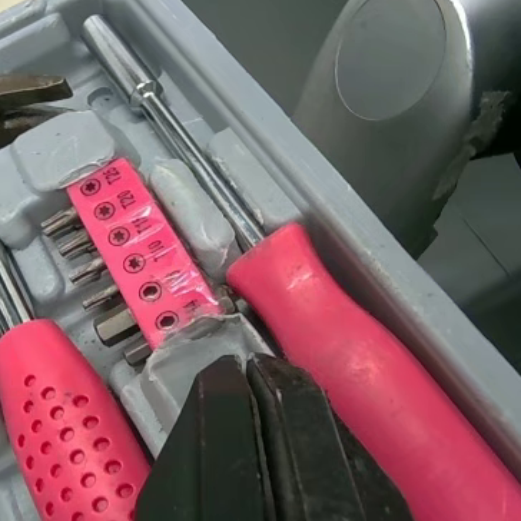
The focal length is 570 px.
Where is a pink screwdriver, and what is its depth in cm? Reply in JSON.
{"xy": [82, 460], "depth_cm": 9.8}
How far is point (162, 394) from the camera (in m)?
0.103
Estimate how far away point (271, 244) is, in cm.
10.8
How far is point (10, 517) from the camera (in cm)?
11.0
